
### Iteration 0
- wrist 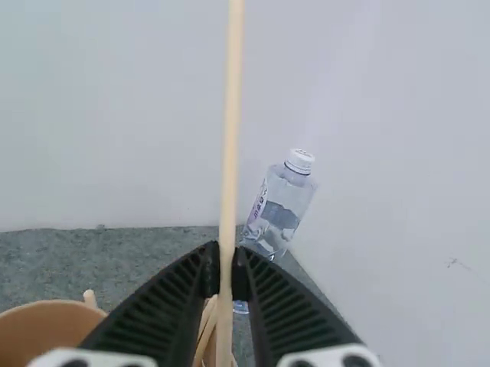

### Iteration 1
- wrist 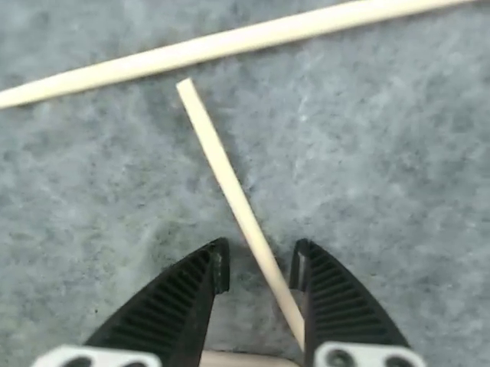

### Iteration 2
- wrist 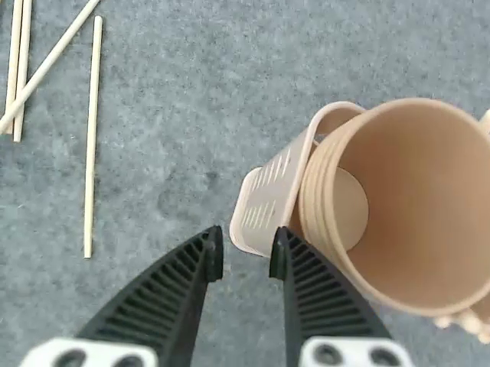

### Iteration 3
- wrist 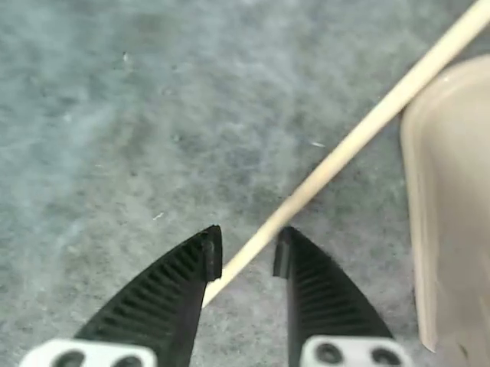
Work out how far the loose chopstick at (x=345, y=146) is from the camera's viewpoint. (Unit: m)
0.112

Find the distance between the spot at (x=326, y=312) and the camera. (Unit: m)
0.090

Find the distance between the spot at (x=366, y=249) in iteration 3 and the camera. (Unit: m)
0.136

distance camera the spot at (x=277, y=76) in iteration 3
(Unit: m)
0.102

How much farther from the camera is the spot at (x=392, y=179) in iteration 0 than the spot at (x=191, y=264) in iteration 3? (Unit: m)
0.385

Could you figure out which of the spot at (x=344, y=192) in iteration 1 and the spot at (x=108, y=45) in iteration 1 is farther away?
spot at (x=344, y=192) in iteration 1

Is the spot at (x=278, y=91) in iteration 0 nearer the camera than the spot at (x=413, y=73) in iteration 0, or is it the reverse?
spot at (x=413, y=73) in iteration 0

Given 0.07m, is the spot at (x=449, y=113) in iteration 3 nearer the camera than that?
no

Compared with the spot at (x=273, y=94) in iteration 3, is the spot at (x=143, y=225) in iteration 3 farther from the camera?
yes

